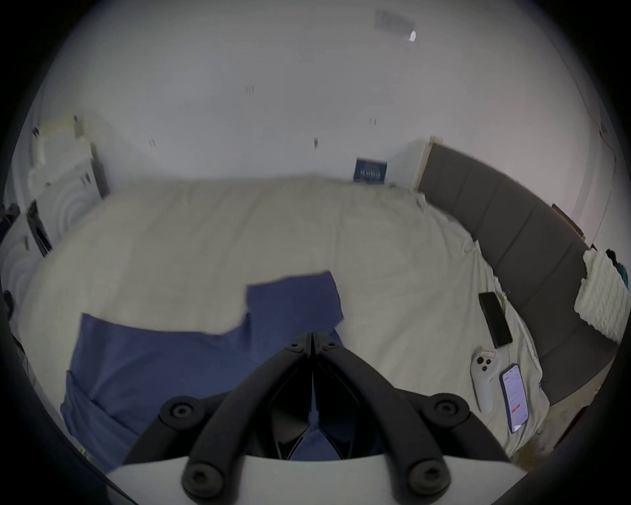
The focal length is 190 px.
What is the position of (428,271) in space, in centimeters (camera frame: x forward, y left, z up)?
(40.9, -28.0, -4.6)

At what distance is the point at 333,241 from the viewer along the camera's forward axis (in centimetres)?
47.7

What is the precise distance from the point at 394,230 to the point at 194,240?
0.578 metres

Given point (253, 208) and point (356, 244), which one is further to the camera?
point (253, 208)

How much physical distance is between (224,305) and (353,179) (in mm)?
896

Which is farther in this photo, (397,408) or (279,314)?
(279,314)

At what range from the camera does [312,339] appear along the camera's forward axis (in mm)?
100

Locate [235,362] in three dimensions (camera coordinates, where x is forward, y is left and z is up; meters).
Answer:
(0.230, 0.119, -0.162)

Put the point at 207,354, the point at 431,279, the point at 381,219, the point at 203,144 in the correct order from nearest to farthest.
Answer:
the point at 207,354 < the point at 431,279 < the point at 381,219 < the point at 203,144

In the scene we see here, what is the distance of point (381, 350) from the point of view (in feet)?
0.890

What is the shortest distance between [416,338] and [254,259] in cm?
37.0

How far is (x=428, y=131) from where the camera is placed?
0.761 meters

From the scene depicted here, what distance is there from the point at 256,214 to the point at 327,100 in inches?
25.97

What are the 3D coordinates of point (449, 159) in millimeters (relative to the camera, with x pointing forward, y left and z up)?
(610, -583, 406)

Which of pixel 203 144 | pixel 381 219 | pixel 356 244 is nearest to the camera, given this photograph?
pixel 356 244

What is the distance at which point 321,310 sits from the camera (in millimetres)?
307

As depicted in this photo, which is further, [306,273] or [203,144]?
[203,144]

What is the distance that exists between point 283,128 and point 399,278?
0.835m

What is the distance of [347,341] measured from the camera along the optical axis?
0.284m

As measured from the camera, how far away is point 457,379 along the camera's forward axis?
0.725 feet

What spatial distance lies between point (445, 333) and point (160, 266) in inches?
25.45

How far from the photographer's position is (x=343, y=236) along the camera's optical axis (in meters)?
0.498

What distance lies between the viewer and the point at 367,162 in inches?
35.27
